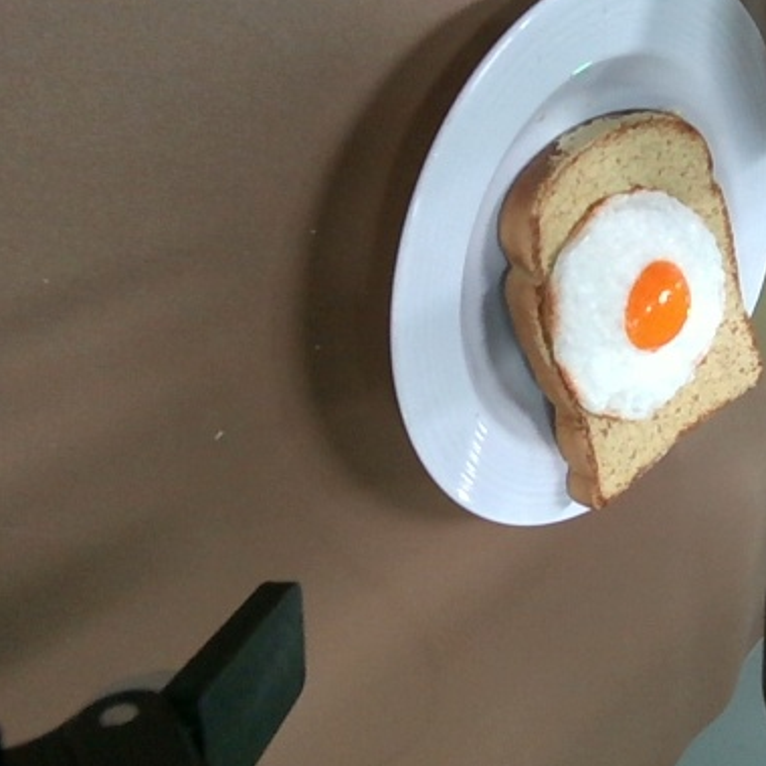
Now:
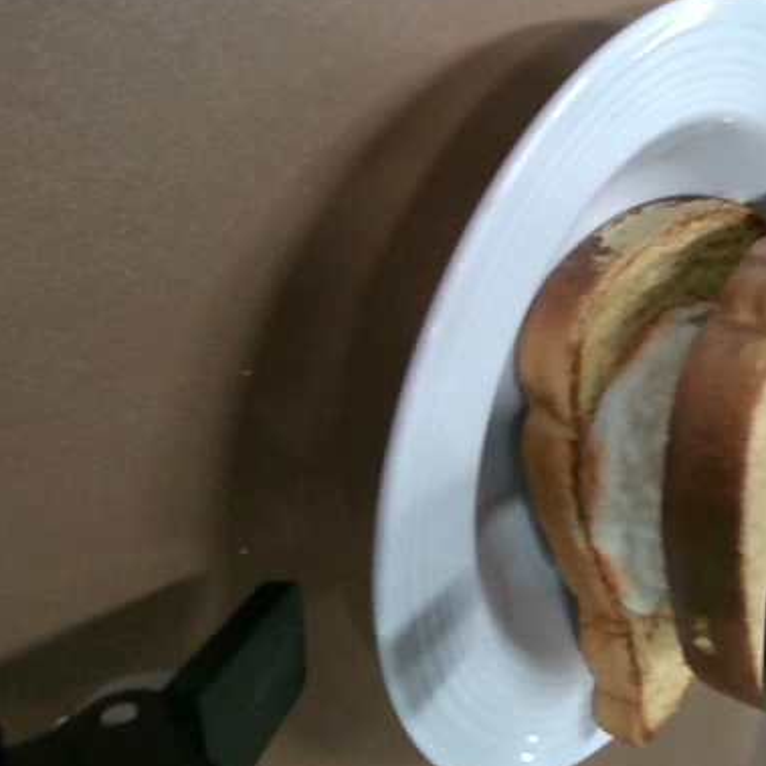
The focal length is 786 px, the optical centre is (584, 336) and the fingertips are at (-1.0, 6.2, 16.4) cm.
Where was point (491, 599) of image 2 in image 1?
[481, 389]
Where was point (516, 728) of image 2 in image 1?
[508, 485]
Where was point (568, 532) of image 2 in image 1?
[539, 351]
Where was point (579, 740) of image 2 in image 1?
[557, 506]
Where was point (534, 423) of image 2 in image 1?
[513, 276]
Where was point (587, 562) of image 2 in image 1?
[553, 374]
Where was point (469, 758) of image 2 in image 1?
[475, 497]
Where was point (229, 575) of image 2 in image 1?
[308, 363]
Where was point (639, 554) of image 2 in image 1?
[592, 369]
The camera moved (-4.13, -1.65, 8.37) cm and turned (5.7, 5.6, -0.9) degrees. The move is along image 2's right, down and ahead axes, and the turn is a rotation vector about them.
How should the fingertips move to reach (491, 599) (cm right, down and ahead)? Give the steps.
In image 1: (481, 389)
Lens distortion: small
With the camera's turn undone = (481, 389) rotated by (-5.7, -5.6, 0.9) degrees = (398, 468)
Disparity in y = 468 - 599 = -131 px
Pixels from centre = 468 - 336 = 132 px
Depth = (focal length * move down - pixels from centre * move ahead) / disparity = (786 * (-1.65) - 132 * 8.37) / (-131) = (-1296.9 - 1104.84) / (-131) = -2401.74 / (-131) = 18.3 cm
Right of the camera = (x - centre x) * depth / focal length = (491 - 584) * 18.3 / 786 = -2.2 cm
Down from the camera = (y - centre y) * depth / focal length = (599 - 336) * 18.3 / 786 = 6.1 cm
Offset = (right, down, depth) - fingertips = (-2.2, 6.1, 18.3) - (-1.0, 6.2, 16.4) = (-1.2, -0.1, 1.9) cm
Is that point where the fingertips would close? no
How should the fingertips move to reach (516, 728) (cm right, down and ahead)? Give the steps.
In image 1: (508, 485)
Lens distortion: small
With the camera's turn undone = (508, 485) rotated by (-5.7, -5.6, 0.9) degrees = (423, 569)
Disparity in y = 569 - 728 = -159 px
Pixels from centre = 569 - 336 = 233 px
Depth = (focal length * move down - pixels from centre * move ahead) / disparity = (786 * (-1.65) - 233 * 8.37) / (-159) = (-1296.9 - 1950.21) / (-159) = -3247.11 / (-159) = 20.4 cm
Right of the camera = (x - centre x) * depth / focal length = (516 - 584) * 20.4 / 786 = -1.8 cm
Down from the camera = (y - centre y) * depth / focal length = (728 - 336) * 20.4 / 786 = 10.2 cm
Offset = (right, down, depth) - fingertips = (-1.8, 10.2, 20.4) - (-1.0, 6.2, 16.4) = (-0.8, 4.0, 4.0) cm
Is that point where the fingertips would close? no
